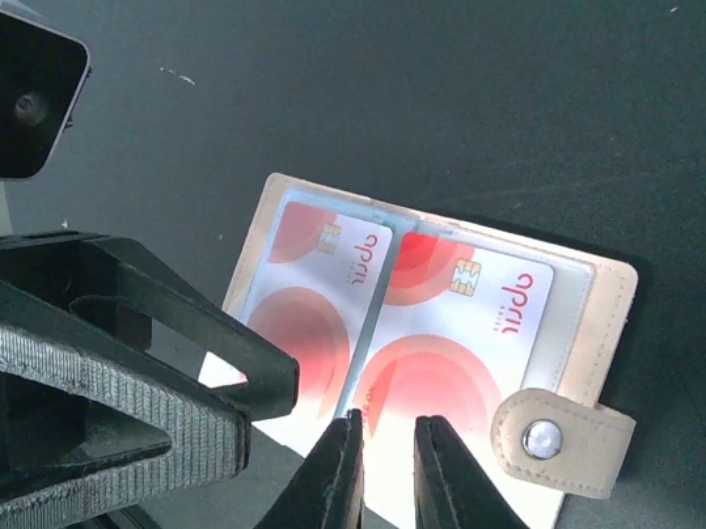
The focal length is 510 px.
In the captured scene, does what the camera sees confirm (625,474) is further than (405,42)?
No

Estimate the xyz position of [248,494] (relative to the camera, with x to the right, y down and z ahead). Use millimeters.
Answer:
(-44, 96, 214)

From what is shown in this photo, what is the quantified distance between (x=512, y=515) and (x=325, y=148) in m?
0.187

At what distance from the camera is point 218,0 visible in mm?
296

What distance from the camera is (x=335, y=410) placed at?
7.31 inches

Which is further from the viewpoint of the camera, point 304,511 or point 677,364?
point 677,364

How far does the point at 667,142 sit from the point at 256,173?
17.2 cm

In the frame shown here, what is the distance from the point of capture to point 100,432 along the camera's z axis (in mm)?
162

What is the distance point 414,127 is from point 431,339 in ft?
0.277

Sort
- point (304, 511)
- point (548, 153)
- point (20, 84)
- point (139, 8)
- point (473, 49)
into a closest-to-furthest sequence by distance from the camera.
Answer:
point (304, 511)
point (20, 84)
point (548, 153)
point (473, 49)
point (139, 8)

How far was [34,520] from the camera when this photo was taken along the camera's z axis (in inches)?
4.36

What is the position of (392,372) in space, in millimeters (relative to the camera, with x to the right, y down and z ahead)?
(14, 37, 176)

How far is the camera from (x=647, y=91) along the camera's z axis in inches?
6.03

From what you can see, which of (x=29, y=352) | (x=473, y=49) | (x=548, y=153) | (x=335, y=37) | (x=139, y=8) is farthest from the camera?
(x=139, y=8)

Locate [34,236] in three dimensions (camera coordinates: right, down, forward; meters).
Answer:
(-0.095, -0.008, 0.155)

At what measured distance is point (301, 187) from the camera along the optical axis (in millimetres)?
221

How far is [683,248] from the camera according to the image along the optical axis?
0.459 ft

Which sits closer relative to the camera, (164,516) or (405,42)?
(405,42)

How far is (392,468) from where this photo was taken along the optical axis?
170mm

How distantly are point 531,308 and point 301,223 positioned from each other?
9.7 cm

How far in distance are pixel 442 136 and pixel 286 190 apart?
7.1 cm

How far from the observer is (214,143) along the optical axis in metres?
0.272

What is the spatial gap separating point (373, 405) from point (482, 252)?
0.065m
